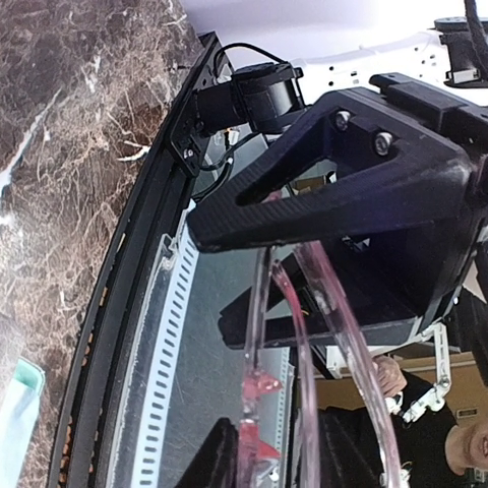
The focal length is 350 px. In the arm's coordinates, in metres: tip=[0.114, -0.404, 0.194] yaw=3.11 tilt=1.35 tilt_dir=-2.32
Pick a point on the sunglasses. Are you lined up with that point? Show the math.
Sunglasses: pixel (297, 325)
Going straight down, the gripper lands at: (276, 430)
Offset right in the image ≈ 0.018 m
Offset up in the image ≈ 0.035 m
Image right, in the arm's axes = (cos(yaw), sin(yaw)) = (cos(3.11), sin(3.11)) = (-1.000, 0.032)
Image up, in the arm's axes = (-sin(yaw), cos(yaw)) = (-0.032, -1.000)
Move = offset right * image right + offset up * image up = 0.018 * (-1.000, 0.032) + 0.035 * (-0.032, -1.000) = (-0.019, -0.034) m
Goal = tip + move = (0.114, -0.404) + (-0.019, -0.034) = (0.095, -0.438) m
Length of the move = sqrt((-0.019)^2 + (-0.034)^2) = 0.039 m
Lined up (within 0.02 m)? 0.039 >= 0.02, so no
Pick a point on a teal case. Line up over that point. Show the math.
Teal case: pixel (23, 397)
Going straight down, the gripper lands at: (276, 430)
Offset right in the image ≈ 0.023 m (measured parallel to the ground, though from here the point appears left of the landing spot)
Offset up in the image ≈ -0.006 m (measured parallel to the ground, though from here the point appears above the landing spot)
Image right, in the arm's axes = (cos(yaw), sin(yaw)) = (cos(3.11), sin(3.11)) = (-1.000, 0.032)
Image up, in the arm's axes = (-sin(yaw), cos(yaw)) = (-0.032, -1.000)
Move = offset right * image right + offset up * image up = 0.023 * (-1.000, 0.032) + (-0.006) * (-0.032, -1.000) = (-0.023, 0.007) m
Goal = tip + move = (0.114, -0.404) + (-0.023, 0.007) = (0.091, -0.397) m
Length of the move = sqrt((-0.023)^2 + 0.007^2) = 0.024 m
Lined up to begin with (within 0.02 m)? 0.024 >= 0.02, so no
